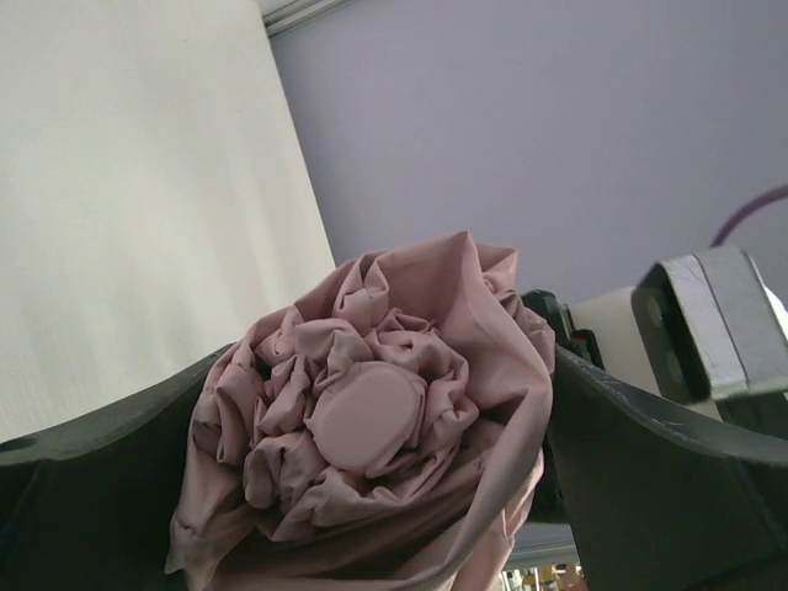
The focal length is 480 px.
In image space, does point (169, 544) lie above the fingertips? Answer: No.
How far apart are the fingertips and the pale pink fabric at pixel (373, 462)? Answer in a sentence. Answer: Distance is 5.3 cm.
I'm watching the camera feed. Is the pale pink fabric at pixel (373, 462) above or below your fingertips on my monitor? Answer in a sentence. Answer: The pale pink fabric at pixel (373, 462) appears below the fingertips in the image.
